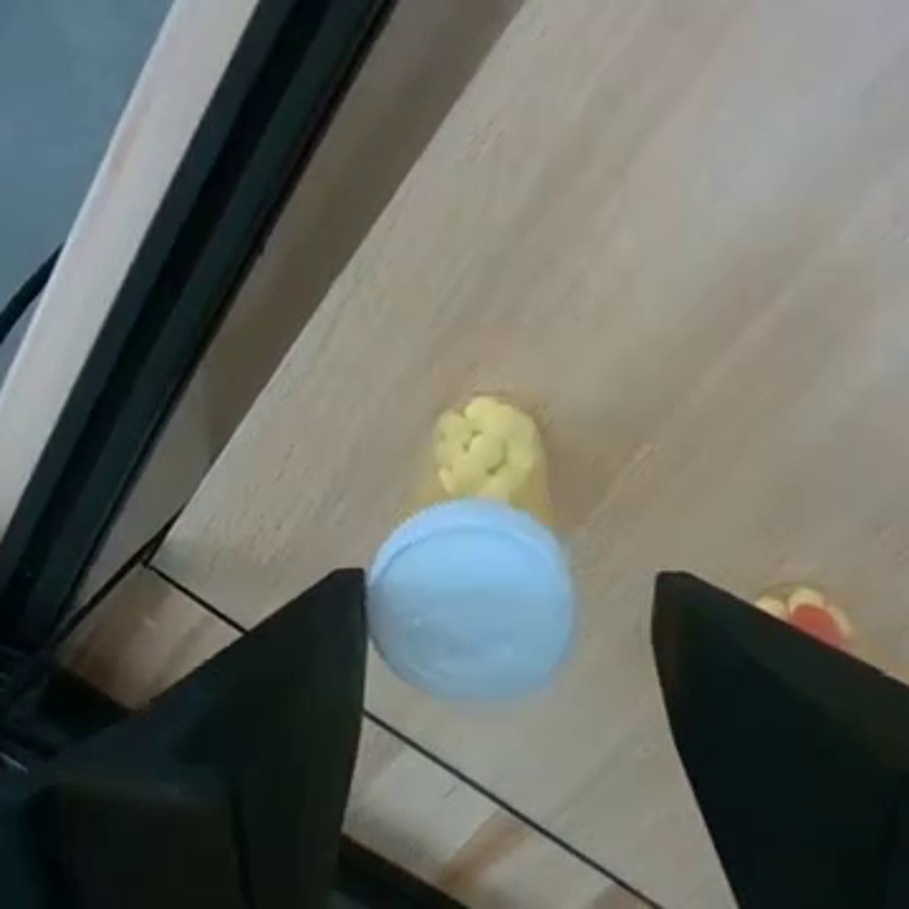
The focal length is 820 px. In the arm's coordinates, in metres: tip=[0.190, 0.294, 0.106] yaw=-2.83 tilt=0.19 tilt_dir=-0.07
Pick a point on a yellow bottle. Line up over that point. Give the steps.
Yellow bottle: at (481, 574)
Where the gripper would land: (514, 604)
Offset right in the picture ~ -0.004 m
Offset up in the picture ~ 0.009 m
Picture right, in the arm's axes = (cos(yaw), sin(yaw)) = (cos(-2.83), sin(-2.83)) = (-0.952, -0.307)
Picture up, in the arm's axes = (-sin(yaw), cos(yaw)) = (0.307, -0.952)
Move = offset right * picture right + offset up * picture up = -0.004 * (-0.952, -0.307) + 0.009 * (0.307, -0.952) = (0.007, -0.007) m
New position = tip + move = (0.190, 0.294) + (0.007, -0.007) = (0.197, 0.287) m
Distance to move = sqrt(0.007**2 + (-0.007)**2) = 0.010 m
Lined up already (within 0.02 m)? 0.010 < 0.02, so yes
